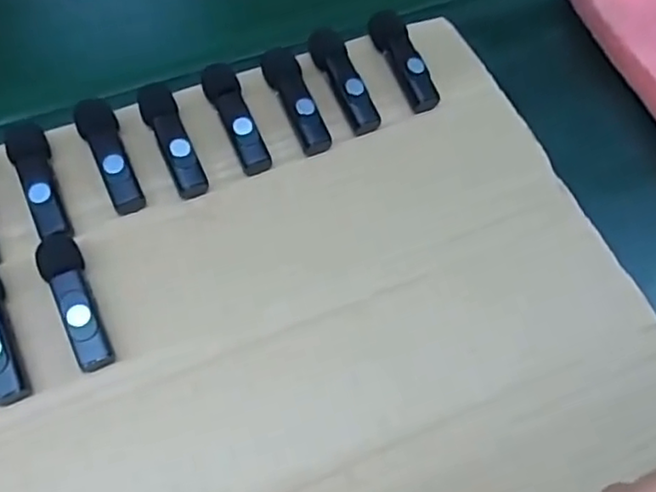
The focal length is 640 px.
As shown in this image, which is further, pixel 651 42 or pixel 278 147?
pixel 651 42

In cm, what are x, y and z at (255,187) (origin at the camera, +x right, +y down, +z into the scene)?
(-3.8, -3.0, 32.9)

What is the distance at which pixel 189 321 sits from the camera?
29.7 cm

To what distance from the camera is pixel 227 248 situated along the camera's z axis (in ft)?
1.039

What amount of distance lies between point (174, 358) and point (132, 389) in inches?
0.88

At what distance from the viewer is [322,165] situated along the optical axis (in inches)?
13.27

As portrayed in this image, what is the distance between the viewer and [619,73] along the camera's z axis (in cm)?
43.6

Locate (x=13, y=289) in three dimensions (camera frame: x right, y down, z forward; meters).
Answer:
(-0.147, 0.020, 0.294)

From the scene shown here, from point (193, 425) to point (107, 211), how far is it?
4.51 inches

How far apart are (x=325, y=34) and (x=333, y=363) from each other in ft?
0.601

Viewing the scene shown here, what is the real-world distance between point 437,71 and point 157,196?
0.174 metres

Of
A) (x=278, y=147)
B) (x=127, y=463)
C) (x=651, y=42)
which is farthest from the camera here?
(x=651, y=42)

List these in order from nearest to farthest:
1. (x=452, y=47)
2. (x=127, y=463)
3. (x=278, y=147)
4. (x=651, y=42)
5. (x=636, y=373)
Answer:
(x=127, y=463), (x=636, y=373), (x=278, y=147), (x=452, y=47), (x=651, y=42)

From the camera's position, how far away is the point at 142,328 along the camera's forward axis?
0.959ft

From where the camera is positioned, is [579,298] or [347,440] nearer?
[347,440]

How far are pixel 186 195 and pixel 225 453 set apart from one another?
0.125 m

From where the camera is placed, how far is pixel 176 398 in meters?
0.279

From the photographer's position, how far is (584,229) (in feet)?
1.099

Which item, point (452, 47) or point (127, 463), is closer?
point (127, 463)

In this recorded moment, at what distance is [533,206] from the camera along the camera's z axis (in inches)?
13.19

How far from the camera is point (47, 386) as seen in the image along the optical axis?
279 millimetres

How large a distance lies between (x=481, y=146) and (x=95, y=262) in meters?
0.207

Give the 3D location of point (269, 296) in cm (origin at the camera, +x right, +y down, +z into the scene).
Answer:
(-2.8, 2.4, 30.5)
